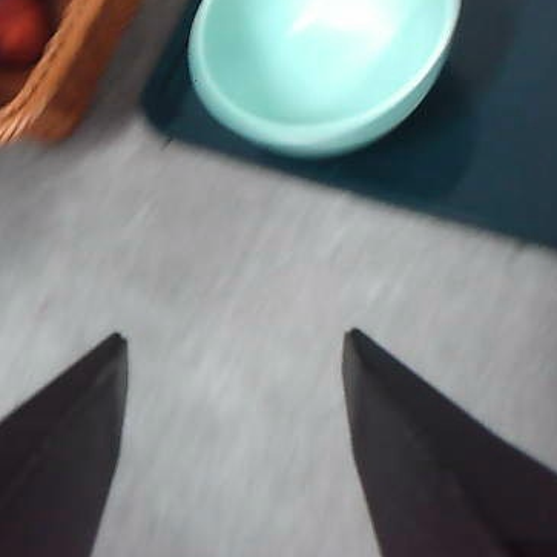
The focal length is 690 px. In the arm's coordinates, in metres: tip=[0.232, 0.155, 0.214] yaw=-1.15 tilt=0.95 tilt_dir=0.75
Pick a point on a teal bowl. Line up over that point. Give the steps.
Teal bowl: at (322, 29)
Going straight down, the gripper lands at: (427, 480)
Offset right in the picture ≈ -0.021 m
Offset up in the picture ≈ 0.218 m
Picture right, in the arm's axes = (cos(yaw), sin(yaw)) = (cos(-1.15), sin(-1.15)) = (0.408, -0.913)
Picture up, in the arm's axes = (-sin(yaw), cos(yaw)) = (0.913, 0.408)
Move = offset right × picture right + offset up × picture up = -0.021 × (0.408, -0.913) + 0.218 × (0.913, 0.408) = (0.190, 0.108) m
Goal = tip + move = (0.232, 0.155) + (0.190, 0.108) = (0.422, 0.263) m
Length of the move = √(0.190² + 0.108²) = 0.219 m
Lined up before the move (within 0.02 m)? 0.219 ≥ 0.02, so no
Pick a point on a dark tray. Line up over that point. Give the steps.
Dark tray: at (548, 137)
Going straight down, the gripper lands at: (427, 480)
Offset right in the picture ≈ 0.073 m
Offset up in the picture ≈ 0.138 m
Picture right, in the arm's axes = (cos(yaw), sin(yaw)) = (cos(-1.15), sin(-1.15)) = (0.408, -0.913)
Picture up, in the arm's axes = (-sin(yaw), cos(yaw)) = (0.913, 0.408)
Move = offset right × picture right + offset up × picture up = 0.073 × (0.408, -0.913) + 0.138 × (0.913, 0.408) = (0.156, -0.010) m
Goal = tip + move = (0.232, 0.155) + (0.156, -0.010) = (0.388, 0.145) m
Length of the move = √(0.156² + (-0.010)²) = 0.156 m
Lined up before the move (within 0.02 m)? 0.156 ≥ 0.02, so no
